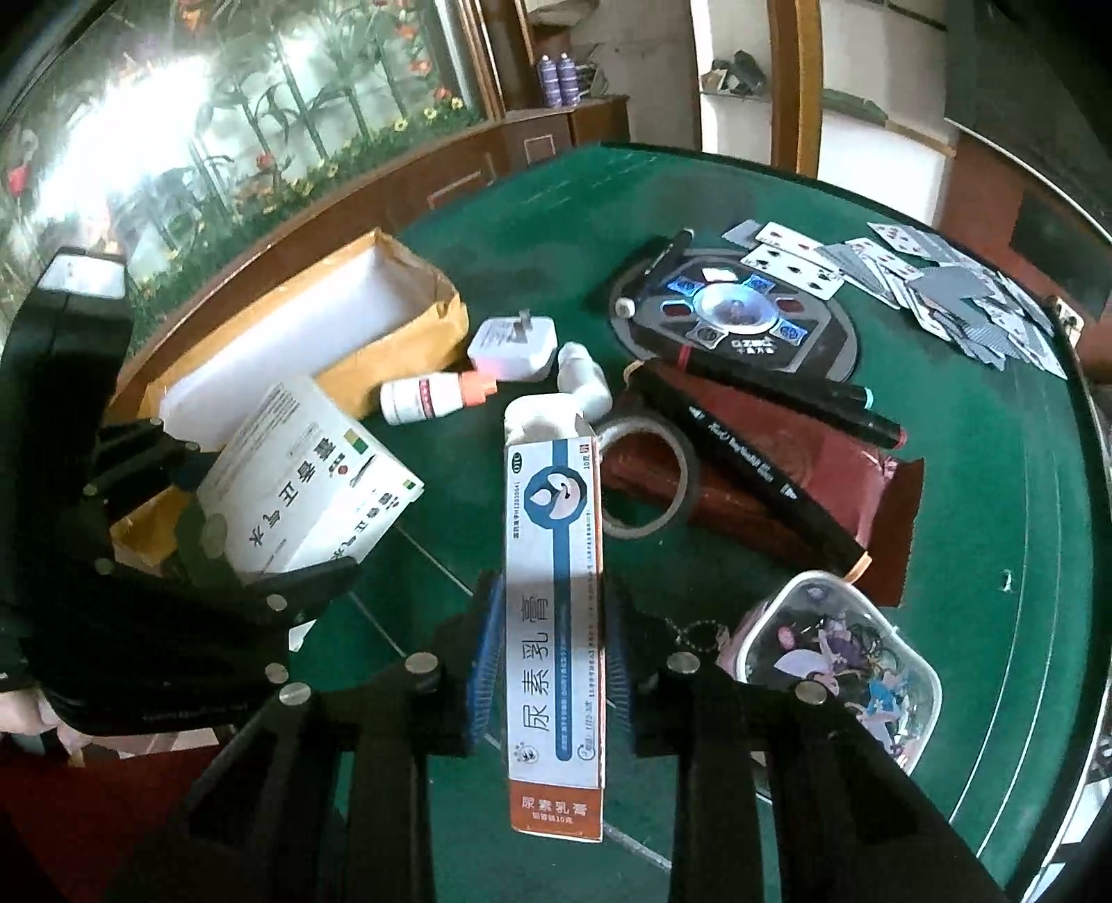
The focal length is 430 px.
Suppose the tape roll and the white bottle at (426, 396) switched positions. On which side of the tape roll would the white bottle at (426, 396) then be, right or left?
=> right
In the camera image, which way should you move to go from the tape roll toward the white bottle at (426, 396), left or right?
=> left
